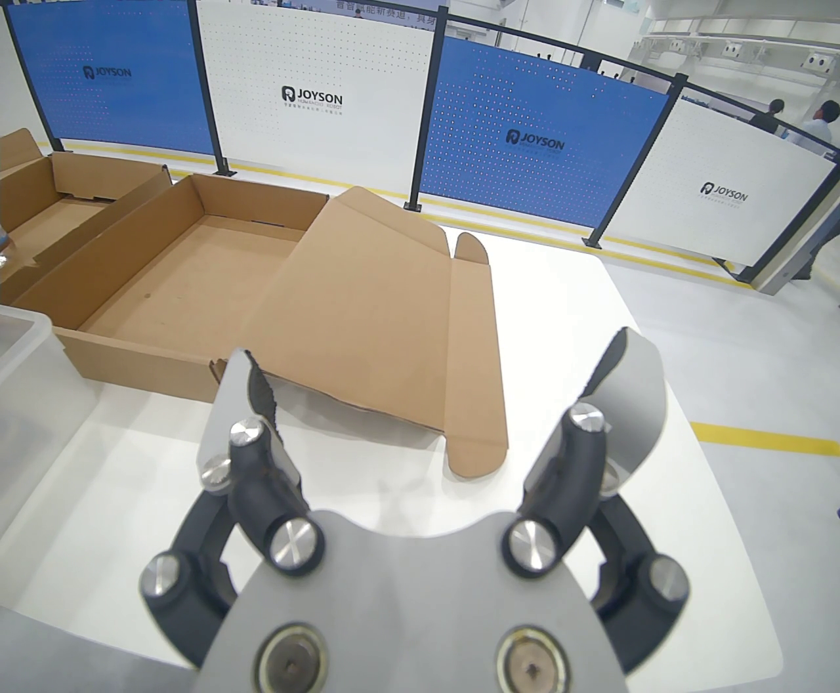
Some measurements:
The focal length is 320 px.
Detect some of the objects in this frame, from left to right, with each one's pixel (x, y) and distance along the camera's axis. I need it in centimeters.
- white barrier panel: [339, 98]; 199.8 cm
- open brown cardboard box: [355, 298]; 34.4 cm
- blue barrier panel: [508, 130]; 203.8 cm
- white barrier panel: [711, 183]; 205.5 cm

